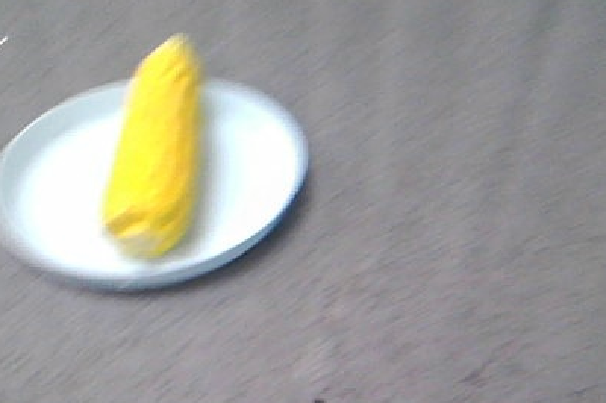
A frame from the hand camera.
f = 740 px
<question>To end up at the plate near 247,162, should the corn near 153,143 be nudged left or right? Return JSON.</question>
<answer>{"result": "right"}</answer>
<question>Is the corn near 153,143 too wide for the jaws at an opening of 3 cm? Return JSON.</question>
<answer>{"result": true}</answer>
